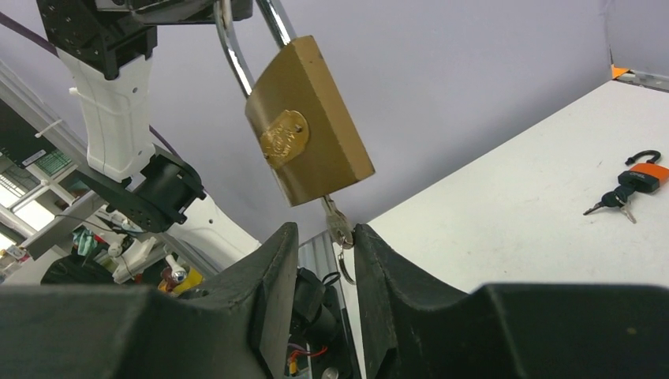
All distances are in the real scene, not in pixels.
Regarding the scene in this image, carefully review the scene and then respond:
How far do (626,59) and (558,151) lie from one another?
11.32 inches

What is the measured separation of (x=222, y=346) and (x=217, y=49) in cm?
66.3

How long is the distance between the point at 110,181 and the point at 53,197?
8.650ft

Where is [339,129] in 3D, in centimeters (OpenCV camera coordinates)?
(0.2, -1.9, 10.8)

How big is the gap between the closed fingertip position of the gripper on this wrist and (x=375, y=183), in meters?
0.674

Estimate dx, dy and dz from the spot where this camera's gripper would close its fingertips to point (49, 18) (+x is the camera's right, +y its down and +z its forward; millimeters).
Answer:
(-223, -155, 122)

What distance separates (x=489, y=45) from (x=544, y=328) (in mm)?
793

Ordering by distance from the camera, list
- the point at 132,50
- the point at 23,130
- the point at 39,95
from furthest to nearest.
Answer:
the point at 23,130 → the point at 39,95 → the point at 132,50

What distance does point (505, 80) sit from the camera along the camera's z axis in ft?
2.415

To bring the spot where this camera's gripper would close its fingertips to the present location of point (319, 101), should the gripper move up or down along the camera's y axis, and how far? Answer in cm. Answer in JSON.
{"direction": "up", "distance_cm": 4.6}

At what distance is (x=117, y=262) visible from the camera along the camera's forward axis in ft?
4.411

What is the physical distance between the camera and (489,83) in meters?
0.735

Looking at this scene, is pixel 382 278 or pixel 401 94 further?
pixel 401 94

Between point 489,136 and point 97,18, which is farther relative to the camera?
point 489,136

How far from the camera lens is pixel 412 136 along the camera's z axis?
30.33 inches

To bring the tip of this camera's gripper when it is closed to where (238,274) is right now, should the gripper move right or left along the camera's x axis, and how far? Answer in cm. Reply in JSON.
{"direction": "left", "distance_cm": 2.1}

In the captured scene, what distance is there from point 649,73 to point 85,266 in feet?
9.083

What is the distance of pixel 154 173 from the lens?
18.04 inches

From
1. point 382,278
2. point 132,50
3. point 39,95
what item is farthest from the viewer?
point 39,95

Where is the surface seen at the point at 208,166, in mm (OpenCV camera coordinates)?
(-265, -47, 733)

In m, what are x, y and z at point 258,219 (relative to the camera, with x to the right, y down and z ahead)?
(-0.175, 0.071, 0.815)

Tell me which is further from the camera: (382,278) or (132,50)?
(132,50)

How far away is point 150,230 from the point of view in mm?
468

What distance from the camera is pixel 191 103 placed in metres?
0.663

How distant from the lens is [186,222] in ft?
1.551

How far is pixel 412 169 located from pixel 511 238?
11.70 inches

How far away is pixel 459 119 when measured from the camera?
765mm
